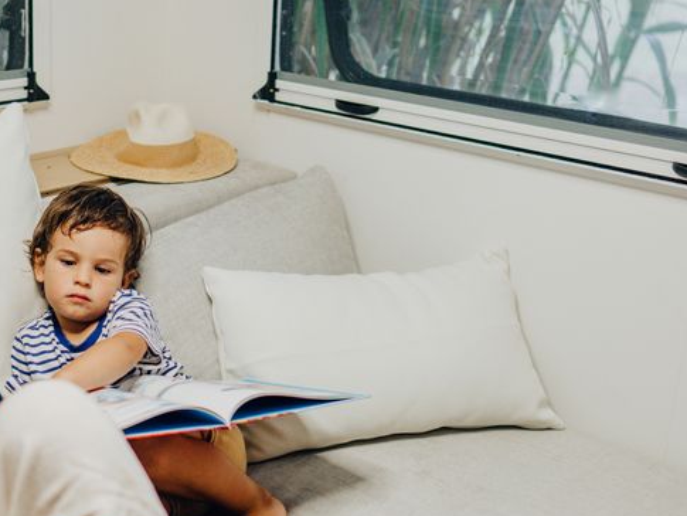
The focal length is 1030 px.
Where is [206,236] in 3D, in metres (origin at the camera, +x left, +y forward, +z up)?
(0.26, 1.97, 0.04)

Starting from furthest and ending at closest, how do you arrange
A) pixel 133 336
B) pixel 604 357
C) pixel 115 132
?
1. pixel 115 132
2. pixel 604 357
3. pixel 133 336

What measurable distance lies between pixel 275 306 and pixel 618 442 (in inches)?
28.6

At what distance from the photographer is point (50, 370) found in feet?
5.35

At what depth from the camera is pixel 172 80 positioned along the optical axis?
8.28 feet

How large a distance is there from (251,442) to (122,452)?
60cm

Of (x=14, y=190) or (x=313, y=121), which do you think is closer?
(x=14, y=190)

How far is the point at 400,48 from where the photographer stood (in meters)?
2.22

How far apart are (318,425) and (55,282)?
52 centimetres

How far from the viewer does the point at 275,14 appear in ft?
7.62

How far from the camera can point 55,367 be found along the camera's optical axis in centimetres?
163

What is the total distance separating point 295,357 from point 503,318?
433mm

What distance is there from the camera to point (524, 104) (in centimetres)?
206

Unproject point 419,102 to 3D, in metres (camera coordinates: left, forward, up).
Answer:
(-0.16, 2.18, 0.33)

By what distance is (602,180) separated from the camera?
1941mm

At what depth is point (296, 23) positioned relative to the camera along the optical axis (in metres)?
2.33

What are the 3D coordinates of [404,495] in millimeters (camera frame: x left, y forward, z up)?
(-101, 1730, -397)

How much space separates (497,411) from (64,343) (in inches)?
32.1

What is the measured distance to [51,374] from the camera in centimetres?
162

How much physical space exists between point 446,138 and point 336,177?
31cm

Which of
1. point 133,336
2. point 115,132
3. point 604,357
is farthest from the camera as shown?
point 115,132

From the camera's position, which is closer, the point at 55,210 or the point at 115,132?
the point at 55,210
